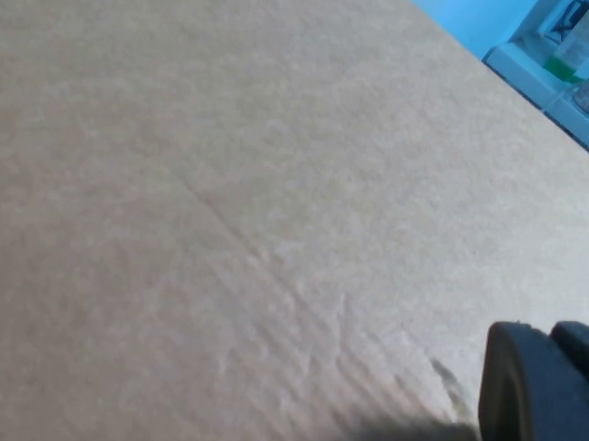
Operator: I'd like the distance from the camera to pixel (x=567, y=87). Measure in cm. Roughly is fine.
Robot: 111 centimeters
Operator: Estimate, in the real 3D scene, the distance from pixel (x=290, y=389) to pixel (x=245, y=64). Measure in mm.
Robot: 90 millimeters
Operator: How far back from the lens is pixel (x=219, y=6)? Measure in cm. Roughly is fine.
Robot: 18 centimeters
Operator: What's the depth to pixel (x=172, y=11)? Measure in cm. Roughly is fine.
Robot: 17 centimeters
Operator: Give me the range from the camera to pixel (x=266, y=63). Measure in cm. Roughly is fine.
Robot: 17 centimeters
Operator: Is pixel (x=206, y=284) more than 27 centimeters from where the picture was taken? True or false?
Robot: false
